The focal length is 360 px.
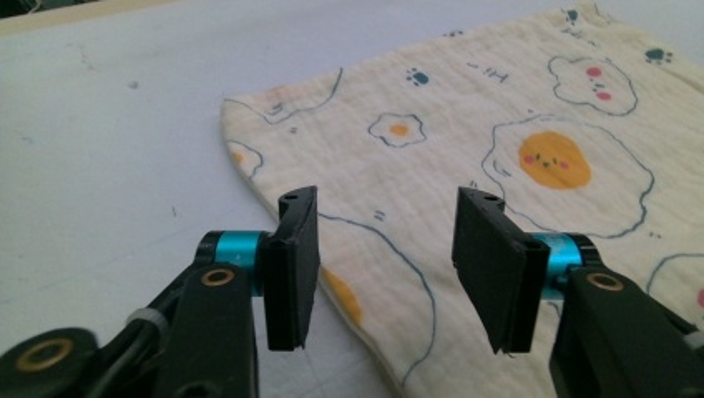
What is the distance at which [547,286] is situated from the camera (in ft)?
0.249

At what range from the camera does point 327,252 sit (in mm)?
152

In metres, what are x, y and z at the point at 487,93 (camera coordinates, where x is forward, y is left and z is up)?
(0.219, -0.082, 0.064)

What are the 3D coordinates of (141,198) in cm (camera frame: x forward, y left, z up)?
(16.5, 9.7, 0.0)

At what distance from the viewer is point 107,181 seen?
0.556 ft

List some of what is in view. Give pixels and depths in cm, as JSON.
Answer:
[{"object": "cloth", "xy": [498, 141], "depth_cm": 19.4}]

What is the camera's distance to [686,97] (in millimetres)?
224

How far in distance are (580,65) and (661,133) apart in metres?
0.068

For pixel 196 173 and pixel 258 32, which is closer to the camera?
pixel 196 173

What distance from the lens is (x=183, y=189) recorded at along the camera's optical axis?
16.8 cm

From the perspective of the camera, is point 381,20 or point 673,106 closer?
point 673,106

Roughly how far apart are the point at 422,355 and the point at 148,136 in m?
0.170

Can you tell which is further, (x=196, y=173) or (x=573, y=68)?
(x=573, y=68)

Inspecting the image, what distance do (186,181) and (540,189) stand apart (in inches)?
6.72

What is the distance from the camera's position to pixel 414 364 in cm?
12.6

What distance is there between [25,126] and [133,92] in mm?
55

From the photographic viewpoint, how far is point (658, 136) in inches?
7.91

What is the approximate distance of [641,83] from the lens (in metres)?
0.231
